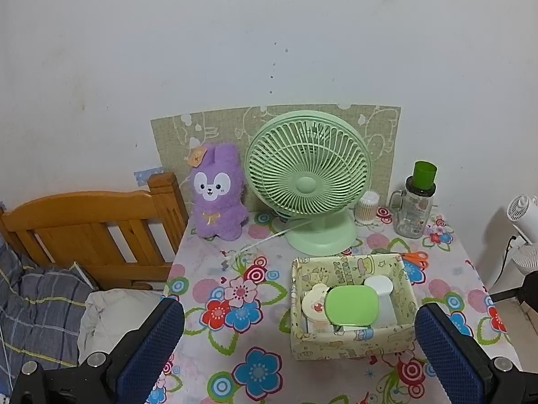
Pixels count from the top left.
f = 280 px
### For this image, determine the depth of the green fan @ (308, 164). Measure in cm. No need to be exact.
43 cm

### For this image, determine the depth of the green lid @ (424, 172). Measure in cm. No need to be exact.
55 cm

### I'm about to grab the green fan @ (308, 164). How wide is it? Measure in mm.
215 mm

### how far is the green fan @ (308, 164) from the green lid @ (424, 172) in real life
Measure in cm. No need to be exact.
28 cm

